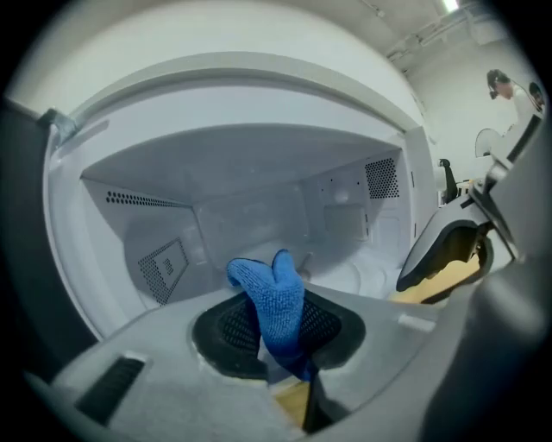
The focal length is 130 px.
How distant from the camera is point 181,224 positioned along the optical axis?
0.212m

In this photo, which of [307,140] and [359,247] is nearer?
[307,140]

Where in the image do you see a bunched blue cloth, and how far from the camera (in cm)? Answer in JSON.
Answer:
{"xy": [274, 297], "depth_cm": 6.0}

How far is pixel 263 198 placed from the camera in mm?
335

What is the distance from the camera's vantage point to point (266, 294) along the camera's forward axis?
0.200ft

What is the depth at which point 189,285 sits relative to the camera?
177 mm

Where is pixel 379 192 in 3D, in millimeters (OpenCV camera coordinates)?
(160, -42, 166)

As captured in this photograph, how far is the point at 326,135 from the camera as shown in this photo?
0.244 feet

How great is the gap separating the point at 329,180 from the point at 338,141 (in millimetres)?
184

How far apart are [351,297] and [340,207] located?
0.224 meters

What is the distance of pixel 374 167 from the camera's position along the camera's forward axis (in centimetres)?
16.4

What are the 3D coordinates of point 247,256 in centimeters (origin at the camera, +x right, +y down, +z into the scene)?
(-7.2, 9.6, 32.3)

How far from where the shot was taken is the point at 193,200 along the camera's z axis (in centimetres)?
23.6

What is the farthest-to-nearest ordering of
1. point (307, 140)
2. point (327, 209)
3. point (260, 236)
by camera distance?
point (260, 236), point (327, 209), point (307, 140)

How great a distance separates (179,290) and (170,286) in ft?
0.076

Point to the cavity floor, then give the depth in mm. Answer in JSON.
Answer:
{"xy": [354, 274], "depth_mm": 191}

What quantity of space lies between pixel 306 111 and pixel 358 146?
0.270 ft

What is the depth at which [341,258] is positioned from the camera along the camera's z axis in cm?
24.0
